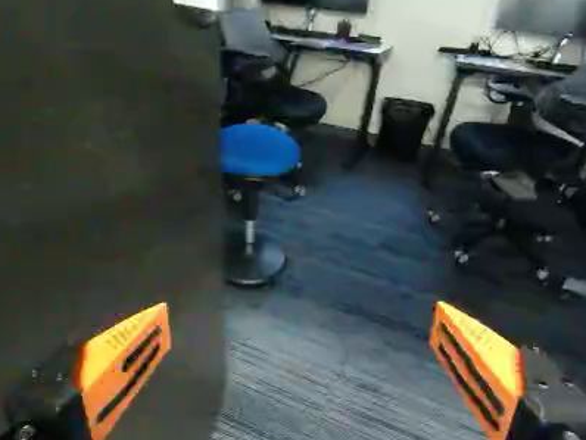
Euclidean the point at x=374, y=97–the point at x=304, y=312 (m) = 1.98
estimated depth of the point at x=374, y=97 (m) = 2.73
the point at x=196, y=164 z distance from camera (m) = 0.56
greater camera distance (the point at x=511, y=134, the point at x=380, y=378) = point at x=511, y=134
